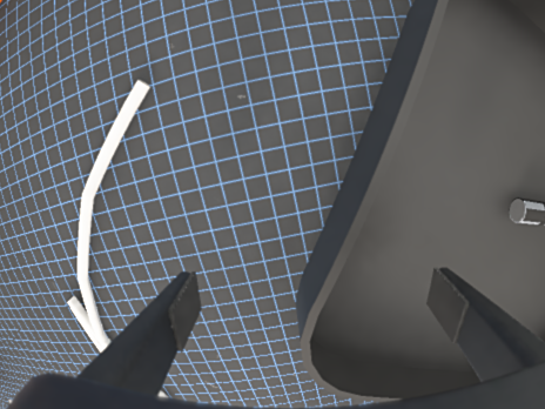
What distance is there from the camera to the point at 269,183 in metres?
0.14

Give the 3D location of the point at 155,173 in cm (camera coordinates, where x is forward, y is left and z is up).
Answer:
(13.5, 5.6, 1.5)

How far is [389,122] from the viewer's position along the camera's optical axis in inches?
3.97

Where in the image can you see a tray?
(461, 182)

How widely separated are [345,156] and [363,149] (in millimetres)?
13

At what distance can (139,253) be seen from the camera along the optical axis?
5.77 inches

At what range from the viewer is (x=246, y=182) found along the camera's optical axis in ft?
0.45

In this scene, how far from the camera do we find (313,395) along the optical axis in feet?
0.58

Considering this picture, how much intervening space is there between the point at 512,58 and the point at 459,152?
0.07 m

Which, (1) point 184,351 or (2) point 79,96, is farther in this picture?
(1) point 184,351

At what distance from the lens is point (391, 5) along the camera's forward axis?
0.11 metres

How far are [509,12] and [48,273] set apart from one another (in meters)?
0.32

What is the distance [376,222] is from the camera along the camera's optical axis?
0.14 metres

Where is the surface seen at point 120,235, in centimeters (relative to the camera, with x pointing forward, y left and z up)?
(14.4, 8.0, -1.6)

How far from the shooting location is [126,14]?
113mm

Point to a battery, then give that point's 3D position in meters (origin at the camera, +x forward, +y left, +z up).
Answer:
(538, 213), at (0.122, -0.149, -0.005)

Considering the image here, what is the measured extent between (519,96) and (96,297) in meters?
0.27

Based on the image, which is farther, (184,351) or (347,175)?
(184,351)
